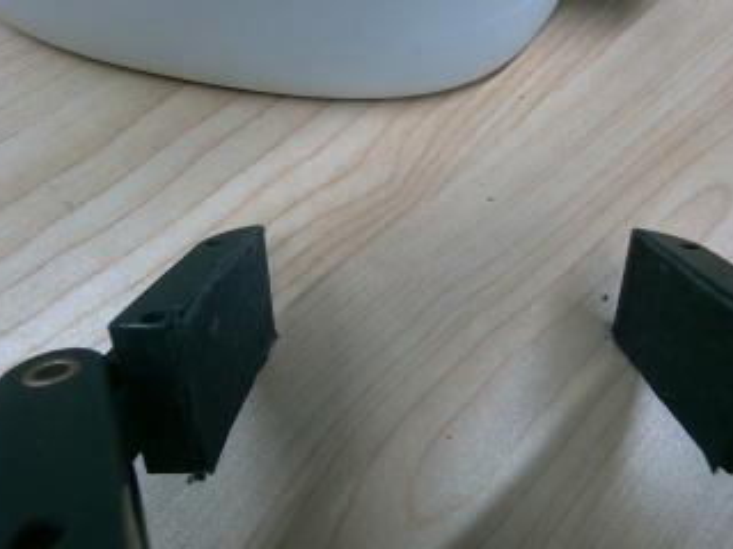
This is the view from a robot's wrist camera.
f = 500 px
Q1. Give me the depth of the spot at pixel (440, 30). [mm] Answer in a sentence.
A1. It's roughly 111 millimetres from the lens.

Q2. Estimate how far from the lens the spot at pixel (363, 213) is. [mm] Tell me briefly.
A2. 117 millimetres or so.

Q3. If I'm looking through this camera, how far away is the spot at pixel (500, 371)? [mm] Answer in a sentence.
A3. It's 98 millimetres away.

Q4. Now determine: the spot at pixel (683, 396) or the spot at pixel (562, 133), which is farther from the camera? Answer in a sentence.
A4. The spot at pixel (562, 133) is further.

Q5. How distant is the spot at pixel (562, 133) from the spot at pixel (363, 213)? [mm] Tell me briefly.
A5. Approximately 55 millimetres.

